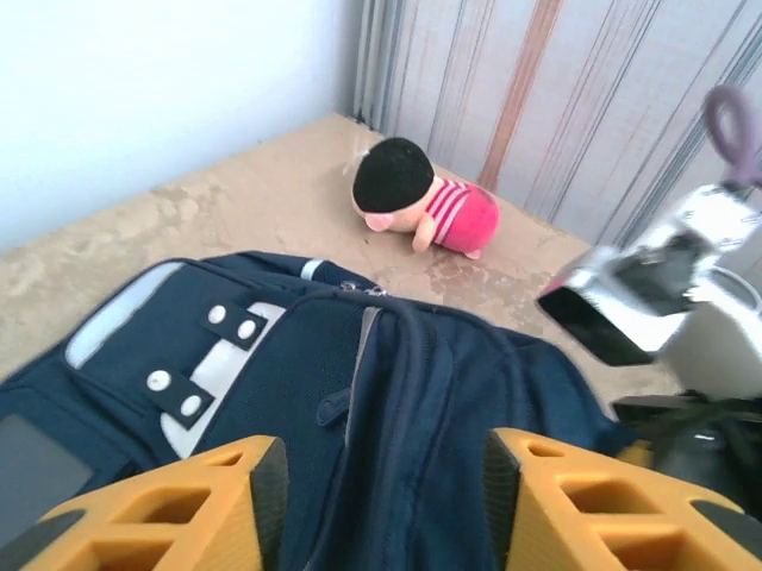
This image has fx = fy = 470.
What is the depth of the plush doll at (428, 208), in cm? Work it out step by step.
Actual span ≈ 17.4 cm
Endpoints: (360, 165), (485, 244)
Span in pixels = √((485 − 360)² + (244 − 165)²) = 148 px
Depth = focal length × actual span ÷ span in pixels = 470 × 17.4 ÷ 148 = 55.3 cm
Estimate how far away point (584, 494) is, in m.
0.072
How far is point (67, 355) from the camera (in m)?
0.336
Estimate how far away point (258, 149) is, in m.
0.676
